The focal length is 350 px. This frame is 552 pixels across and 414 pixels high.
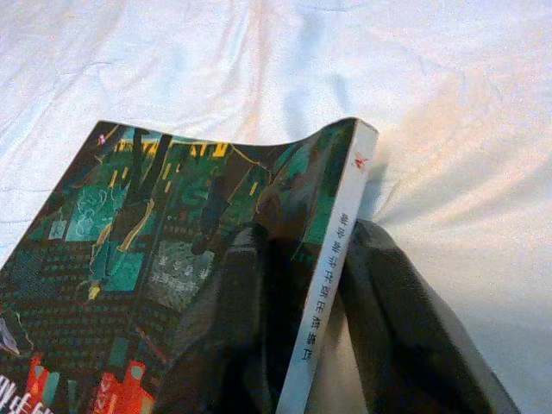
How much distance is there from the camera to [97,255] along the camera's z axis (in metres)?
0.130

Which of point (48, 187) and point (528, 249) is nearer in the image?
point (528, 249)

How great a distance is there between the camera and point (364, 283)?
0.072m

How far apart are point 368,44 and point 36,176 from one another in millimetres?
189

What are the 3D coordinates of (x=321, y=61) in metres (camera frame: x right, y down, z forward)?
(0.022, -0.067, 0.163)

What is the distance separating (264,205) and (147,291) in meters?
0.047

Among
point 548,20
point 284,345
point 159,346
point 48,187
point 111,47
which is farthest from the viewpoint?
point 111,47

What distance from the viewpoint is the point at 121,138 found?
163 millimetres

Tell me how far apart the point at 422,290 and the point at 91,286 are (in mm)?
110

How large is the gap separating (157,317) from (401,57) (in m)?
0.138

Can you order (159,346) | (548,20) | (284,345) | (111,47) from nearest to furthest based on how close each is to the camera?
(284,345) → (159,346) → (548,20) → (111,47)

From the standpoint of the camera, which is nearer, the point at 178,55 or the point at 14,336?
the point at 14,336

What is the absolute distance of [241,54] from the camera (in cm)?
19.0

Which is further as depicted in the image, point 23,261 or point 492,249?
point 23,261

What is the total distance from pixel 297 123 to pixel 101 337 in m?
0.104

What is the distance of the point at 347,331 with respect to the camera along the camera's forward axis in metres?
0.084

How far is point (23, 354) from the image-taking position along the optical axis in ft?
0.394

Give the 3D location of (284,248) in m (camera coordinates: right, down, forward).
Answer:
(0.003, 0.012, 0.091)

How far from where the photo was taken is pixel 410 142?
120 mm

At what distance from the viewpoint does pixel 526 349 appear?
0.269ft

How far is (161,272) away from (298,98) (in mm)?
92

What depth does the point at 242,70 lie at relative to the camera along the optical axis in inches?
7.15

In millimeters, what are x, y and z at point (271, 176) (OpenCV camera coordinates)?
(-1, -10, 126)
